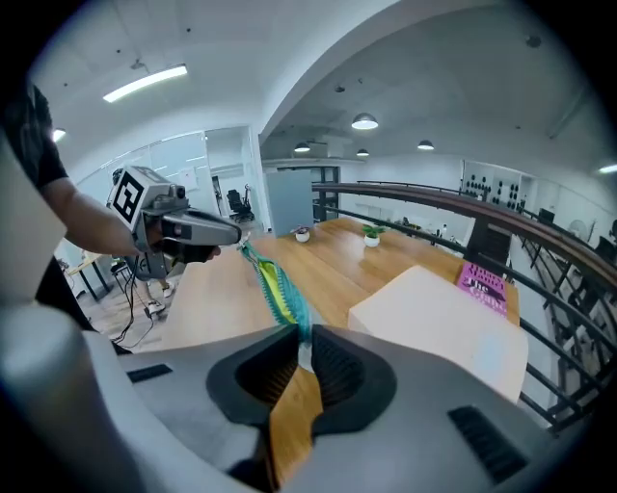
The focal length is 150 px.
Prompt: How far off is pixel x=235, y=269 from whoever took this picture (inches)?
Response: 19.9 in

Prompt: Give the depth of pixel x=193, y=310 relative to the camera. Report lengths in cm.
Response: 32.7 cm

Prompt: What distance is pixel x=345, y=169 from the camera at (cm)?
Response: 637.2 cm

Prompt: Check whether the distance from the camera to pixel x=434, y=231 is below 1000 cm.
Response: Yes

